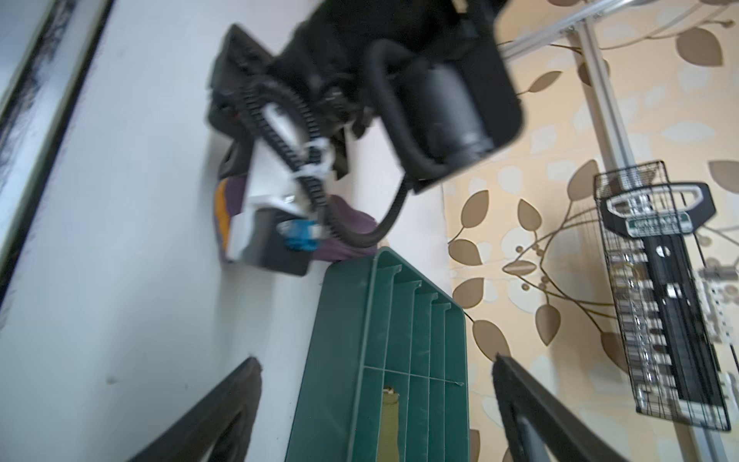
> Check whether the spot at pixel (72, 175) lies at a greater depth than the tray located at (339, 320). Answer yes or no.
no
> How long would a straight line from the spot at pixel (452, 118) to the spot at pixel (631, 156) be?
around 68.0 cm
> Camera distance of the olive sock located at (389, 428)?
around 27.7 cm
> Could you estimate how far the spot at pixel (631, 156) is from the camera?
around 56.1 cm
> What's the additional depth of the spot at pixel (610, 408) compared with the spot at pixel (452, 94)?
around 38.5 cm
